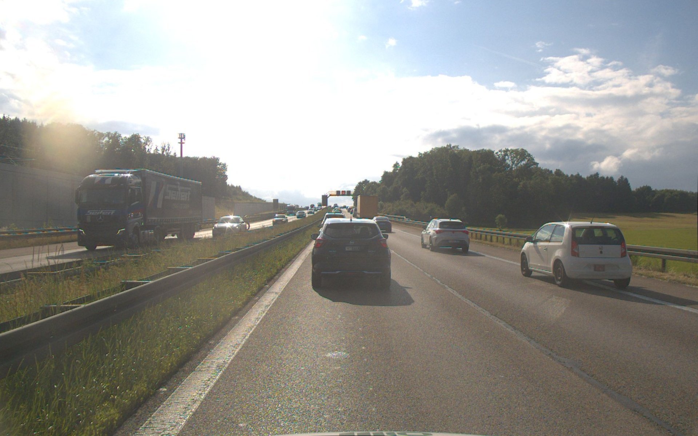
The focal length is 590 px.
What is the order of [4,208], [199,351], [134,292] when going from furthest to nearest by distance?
[4,208] > [199,351] > [134,292]

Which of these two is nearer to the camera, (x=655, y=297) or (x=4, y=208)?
(x=655, y=297)

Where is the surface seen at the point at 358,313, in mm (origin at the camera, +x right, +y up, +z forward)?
(70, -1518, 9497)

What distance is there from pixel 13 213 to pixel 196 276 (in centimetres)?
4319

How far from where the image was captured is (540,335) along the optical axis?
7.75m

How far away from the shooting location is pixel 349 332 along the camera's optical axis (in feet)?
26.3

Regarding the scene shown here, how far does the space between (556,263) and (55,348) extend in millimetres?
11752

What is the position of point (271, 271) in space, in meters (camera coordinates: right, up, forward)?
(-2.08, -1.38, 14.75)

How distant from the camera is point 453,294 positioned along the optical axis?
1176 cm

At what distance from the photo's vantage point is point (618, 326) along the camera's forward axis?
27.8 feet

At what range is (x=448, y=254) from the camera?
24.9 meters

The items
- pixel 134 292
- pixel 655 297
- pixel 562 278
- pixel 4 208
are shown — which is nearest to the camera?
pixel 134 292

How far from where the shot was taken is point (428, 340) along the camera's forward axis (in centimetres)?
747

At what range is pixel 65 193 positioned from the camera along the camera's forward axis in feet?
177

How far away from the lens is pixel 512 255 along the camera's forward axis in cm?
2459

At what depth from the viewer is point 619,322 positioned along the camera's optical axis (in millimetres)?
8904

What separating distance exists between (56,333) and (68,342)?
0.15 m

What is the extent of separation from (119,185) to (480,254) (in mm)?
18536

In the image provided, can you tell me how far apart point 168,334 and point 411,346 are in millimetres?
2780

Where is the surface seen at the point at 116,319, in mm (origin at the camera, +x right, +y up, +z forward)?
(-2326, -974, 5732)

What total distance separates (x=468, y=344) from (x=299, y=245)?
19.8 m

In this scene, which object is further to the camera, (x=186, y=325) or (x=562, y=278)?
(x=562, y=278)
